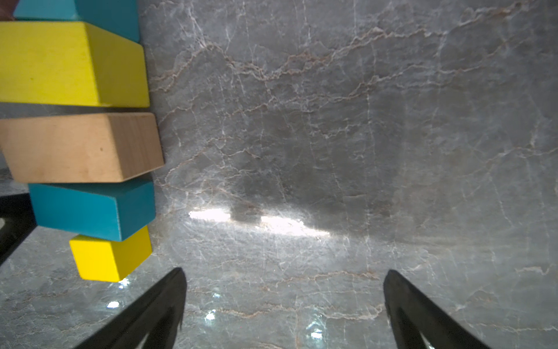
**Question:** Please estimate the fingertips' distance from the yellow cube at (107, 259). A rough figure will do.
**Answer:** 4 inches

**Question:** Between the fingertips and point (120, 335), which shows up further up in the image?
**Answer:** the fingertips

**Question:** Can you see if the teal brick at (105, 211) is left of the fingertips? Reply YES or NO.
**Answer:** YES

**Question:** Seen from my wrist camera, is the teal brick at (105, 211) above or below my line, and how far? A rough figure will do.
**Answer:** up: 1 inch

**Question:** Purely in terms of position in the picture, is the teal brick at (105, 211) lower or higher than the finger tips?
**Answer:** higher

